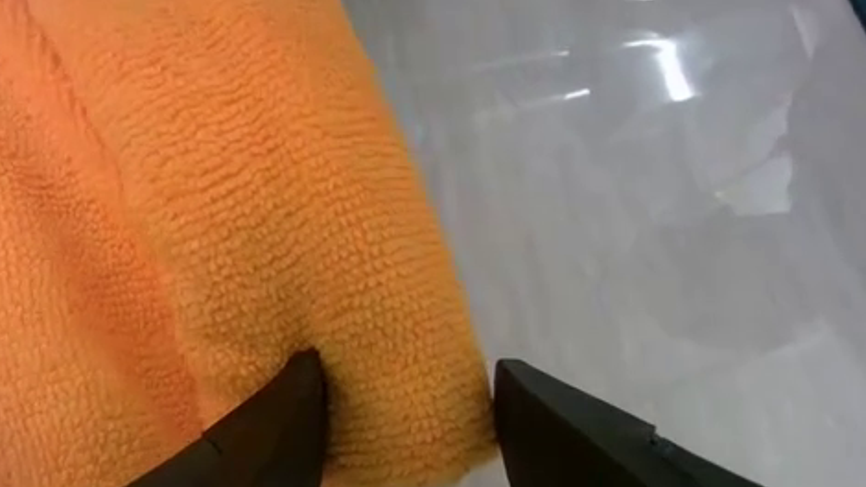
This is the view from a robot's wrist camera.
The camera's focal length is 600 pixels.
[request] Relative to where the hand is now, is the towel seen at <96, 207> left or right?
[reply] left
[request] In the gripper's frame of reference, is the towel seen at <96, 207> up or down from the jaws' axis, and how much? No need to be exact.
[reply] 0.03 m up
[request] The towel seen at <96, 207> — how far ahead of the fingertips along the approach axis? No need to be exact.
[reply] 0.02 m
